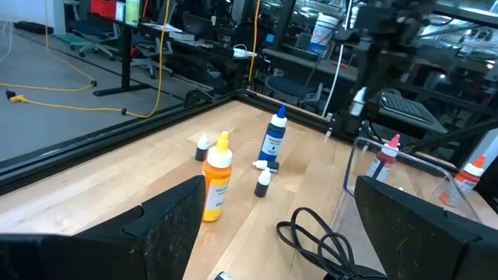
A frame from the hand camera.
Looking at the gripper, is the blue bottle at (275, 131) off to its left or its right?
Right.
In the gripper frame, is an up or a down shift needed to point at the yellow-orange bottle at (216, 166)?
Down.
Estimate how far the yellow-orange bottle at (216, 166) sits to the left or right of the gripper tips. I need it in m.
Left by 0.051 metres.
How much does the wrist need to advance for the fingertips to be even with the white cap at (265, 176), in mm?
260 millimetres.
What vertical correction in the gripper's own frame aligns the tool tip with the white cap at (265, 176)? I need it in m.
Down by 0.129 metres.
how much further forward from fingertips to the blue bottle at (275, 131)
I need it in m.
0.334 metres.
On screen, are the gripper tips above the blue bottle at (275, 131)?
No.
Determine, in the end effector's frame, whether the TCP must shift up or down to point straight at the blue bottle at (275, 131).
Down.
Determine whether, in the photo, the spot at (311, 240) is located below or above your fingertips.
Below.
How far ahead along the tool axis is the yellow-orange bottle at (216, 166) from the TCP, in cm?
16.9 centimetres.
